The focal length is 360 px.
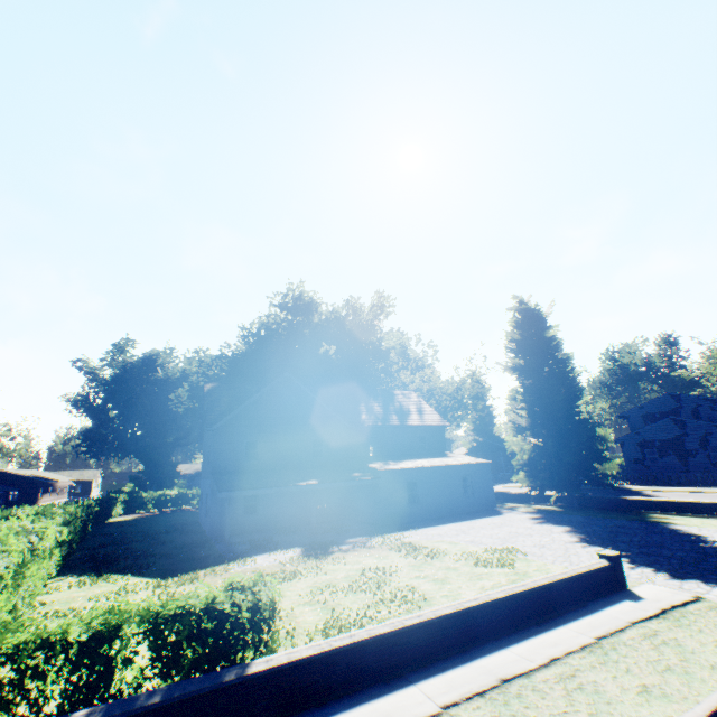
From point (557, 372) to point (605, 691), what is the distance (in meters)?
23.8

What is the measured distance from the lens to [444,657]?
709cm

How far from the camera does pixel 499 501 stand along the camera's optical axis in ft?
102

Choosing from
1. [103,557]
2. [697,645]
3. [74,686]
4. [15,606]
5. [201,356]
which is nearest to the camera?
[74,686]

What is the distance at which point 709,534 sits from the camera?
15453 mm

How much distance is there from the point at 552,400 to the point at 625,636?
20.1 metres

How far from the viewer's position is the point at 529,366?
26031mm

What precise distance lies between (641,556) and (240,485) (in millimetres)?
18783

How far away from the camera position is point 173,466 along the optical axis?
211 ft

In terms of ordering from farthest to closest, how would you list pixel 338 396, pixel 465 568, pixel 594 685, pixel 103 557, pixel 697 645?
pixel 338 396
pixel 103 557
pixel 465 568
pixel 697 645
pixel 594 685

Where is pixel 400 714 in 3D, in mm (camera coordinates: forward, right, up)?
(5578, 654, -5535)

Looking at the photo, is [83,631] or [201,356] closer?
[83,631]

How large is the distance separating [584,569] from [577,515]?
15.0m

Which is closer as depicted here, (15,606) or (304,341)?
(15,606)

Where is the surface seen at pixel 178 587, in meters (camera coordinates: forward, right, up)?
(12.98, -6.51, -8.29)

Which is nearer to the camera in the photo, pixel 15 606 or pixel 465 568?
pixel 15 606

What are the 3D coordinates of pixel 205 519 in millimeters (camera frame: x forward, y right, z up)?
(25875, -11037, -11603)

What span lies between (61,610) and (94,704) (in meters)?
8.73

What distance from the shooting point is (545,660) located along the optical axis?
677 cm

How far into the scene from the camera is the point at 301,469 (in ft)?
84.0

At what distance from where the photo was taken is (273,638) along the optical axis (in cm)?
662

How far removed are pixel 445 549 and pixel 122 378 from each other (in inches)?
2502

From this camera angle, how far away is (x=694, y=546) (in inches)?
549
